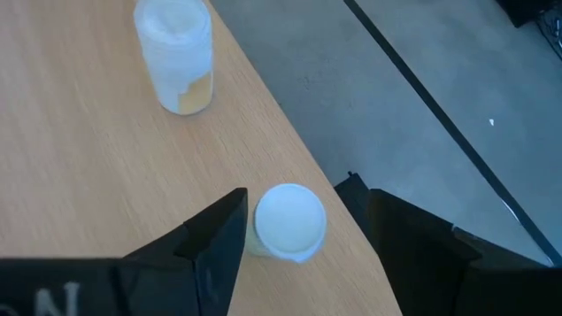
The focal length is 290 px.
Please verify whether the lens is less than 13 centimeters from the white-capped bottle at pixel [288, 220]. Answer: Yes
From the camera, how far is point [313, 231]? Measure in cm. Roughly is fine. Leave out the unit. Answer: 10
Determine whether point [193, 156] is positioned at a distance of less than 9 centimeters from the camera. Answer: No
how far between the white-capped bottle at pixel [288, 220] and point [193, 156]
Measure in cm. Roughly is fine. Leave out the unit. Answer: 9
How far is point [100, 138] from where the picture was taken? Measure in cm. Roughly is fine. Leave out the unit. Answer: 16
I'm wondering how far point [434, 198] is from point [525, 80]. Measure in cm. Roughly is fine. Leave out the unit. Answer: 123
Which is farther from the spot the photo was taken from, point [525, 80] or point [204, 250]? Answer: point [525, 80]
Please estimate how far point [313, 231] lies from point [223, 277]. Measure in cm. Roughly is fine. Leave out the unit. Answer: 4
